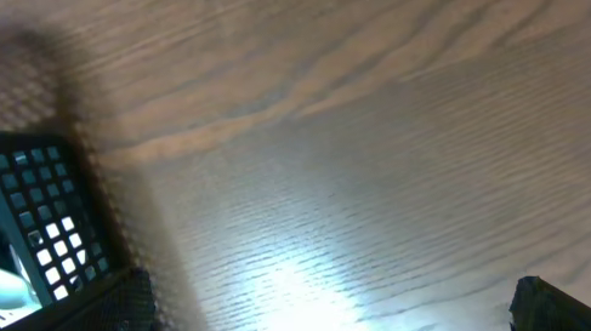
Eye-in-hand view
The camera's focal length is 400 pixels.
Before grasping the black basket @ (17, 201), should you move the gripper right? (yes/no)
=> No
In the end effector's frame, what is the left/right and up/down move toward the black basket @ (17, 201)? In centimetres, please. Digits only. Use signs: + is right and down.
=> [-18.1, 4.6]
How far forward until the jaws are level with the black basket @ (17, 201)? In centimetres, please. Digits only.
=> 12.2
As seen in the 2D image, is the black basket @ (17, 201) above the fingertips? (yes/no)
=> Yes
